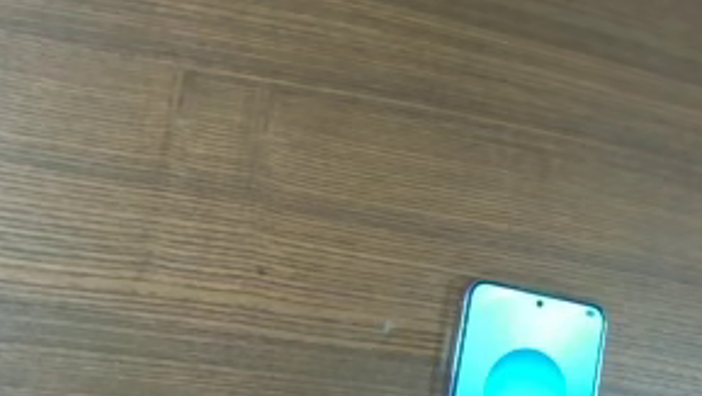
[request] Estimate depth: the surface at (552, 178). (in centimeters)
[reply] About 37.2 cm
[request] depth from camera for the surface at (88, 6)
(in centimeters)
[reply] About 32.4 cm
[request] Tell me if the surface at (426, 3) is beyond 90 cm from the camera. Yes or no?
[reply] No
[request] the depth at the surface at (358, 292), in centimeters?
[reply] About 33.6 cm
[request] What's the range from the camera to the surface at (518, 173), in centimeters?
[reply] About 36.7 cm
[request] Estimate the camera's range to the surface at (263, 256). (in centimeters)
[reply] About 32.7 cm
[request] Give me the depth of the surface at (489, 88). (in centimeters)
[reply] About 37.0 cm
